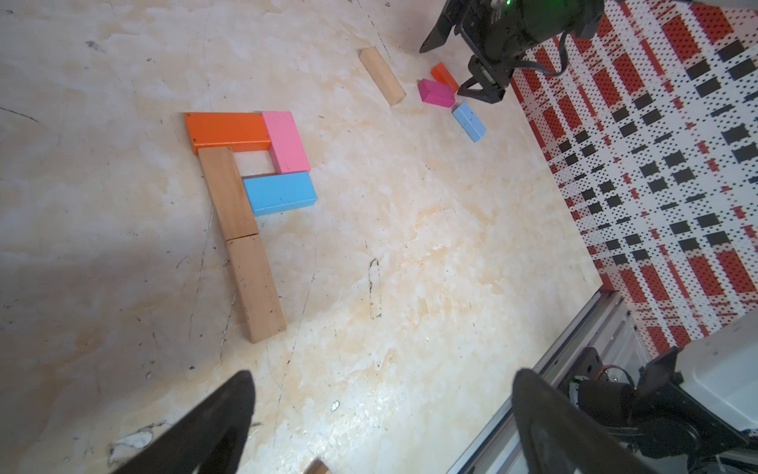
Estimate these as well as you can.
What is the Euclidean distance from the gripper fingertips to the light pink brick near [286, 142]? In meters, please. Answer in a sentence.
Distance from the claw tips to the light pink brick near [286, 142] is estimated at 0.225 m.
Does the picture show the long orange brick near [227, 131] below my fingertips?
Nope.
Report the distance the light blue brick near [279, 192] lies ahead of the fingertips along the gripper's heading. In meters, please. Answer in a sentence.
The approach depth from the fingertips to the light blue brick near [279, 192] is about 0.162 m.
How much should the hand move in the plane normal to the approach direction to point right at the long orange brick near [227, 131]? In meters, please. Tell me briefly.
Go 0.133 m to the left and 0.059 m up.
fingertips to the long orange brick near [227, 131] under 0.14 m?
nope
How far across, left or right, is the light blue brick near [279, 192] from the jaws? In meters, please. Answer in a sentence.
The arm's lateral step to align the jaws with the light blue brick near [279, 192] is 0.091 m to the left.
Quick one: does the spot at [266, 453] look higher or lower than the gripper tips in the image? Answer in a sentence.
In the image, the spot at [266, 453] appears lower than the gripper tips.
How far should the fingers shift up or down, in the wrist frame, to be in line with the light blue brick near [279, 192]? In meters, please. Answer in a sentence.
In the gripper's own frame, the light blue brick near [279, 192]'s up/down displacement from the approach line is 0.013 m up.
